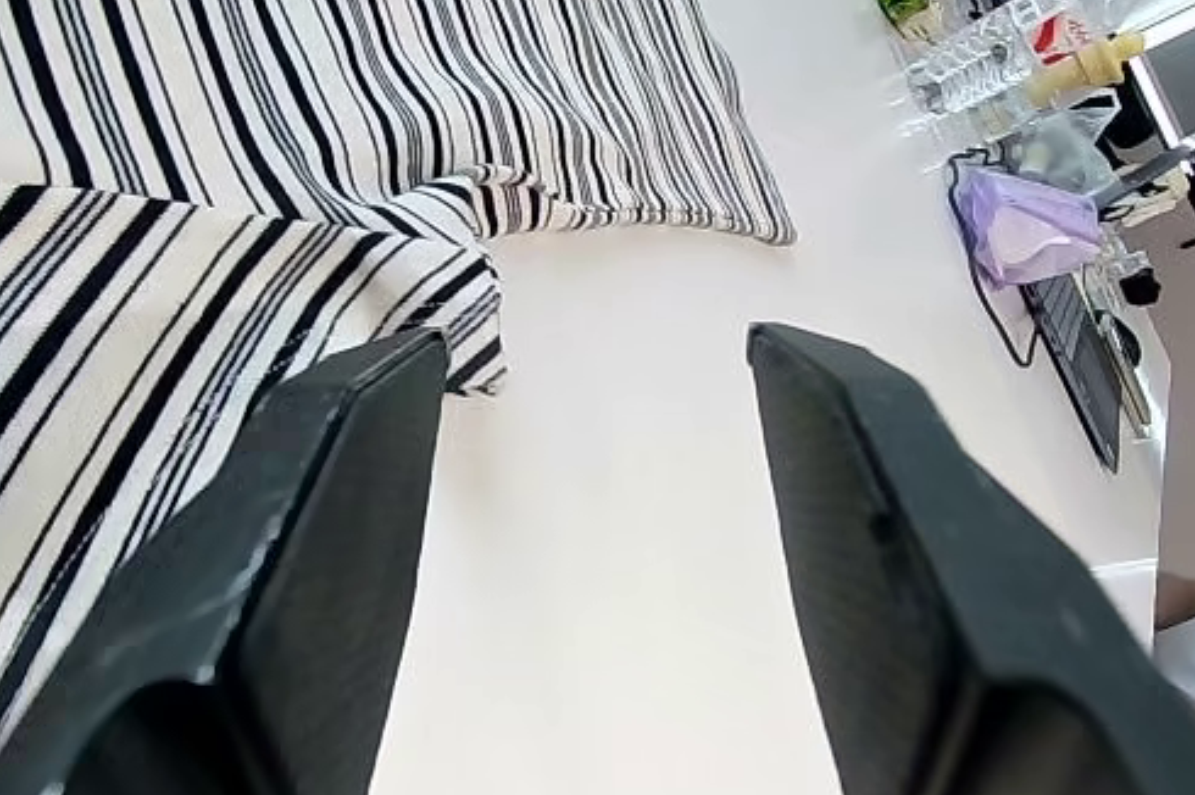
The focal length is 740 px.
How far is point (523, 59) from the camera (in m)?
0.26
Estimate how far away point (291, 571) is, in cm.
5.8
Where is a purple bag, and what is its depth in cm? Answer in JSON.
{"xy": [1032, 232], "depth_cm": 64.6}
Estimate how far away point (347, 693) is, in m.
0.07
